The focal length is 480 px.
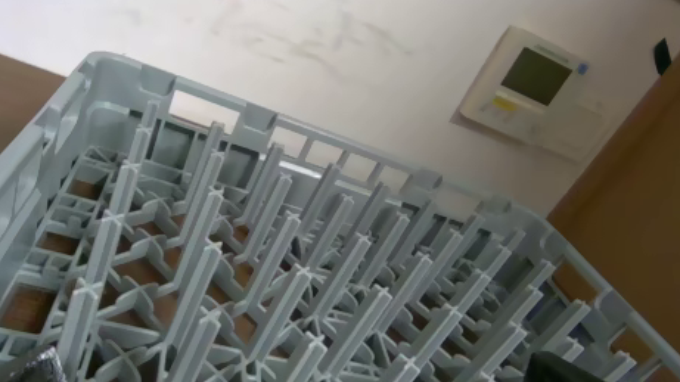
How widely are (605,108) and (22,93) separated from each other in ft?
2.419

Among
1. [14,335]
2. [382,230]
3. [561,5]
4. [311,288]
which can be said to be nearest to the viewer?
[14,335]

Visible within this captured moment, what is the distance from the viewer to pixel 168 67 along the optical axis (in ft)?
1.841

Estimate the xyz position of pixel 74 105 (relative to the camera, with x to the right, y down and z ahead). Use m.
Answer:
(-0.179, -0.058, 0.307)

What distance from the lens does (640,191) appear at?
2.204 feet

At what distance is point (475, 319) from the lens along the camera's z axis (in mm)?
487

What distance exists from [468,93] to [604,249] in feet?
0.940

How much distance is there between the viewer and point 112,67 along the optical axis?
0.375m

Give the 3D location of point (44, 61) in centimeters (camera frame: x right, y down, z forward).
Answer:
(-34.7, -15.3, 53.0)

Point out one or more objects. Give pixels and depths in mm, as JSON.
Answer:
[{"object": "white wall panel", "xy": [534, 81], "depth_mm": 666}]

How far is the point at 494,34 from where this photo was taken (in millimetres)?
622

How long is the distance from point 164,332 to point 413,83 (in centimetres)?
46.3

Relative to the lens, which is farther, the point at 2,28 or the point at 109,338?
the point at 2,28

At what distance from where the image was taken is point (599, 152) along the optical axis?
29.27 inches

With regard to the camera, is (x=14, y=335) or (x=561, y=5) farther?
(x=561, y=5)

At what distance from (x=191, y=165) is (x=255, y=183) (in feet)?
0.201

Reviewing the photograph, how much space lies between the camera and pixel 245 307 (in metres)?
0.337

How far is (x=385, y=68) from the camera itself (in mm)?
615
